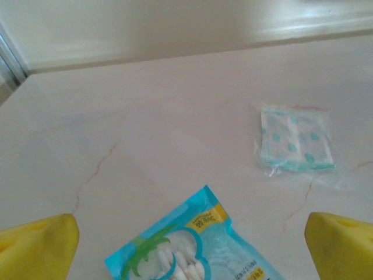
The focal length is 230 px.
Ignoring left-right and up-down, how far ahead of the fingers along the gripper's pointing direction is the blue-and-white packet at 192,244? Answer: 1.7 inches.
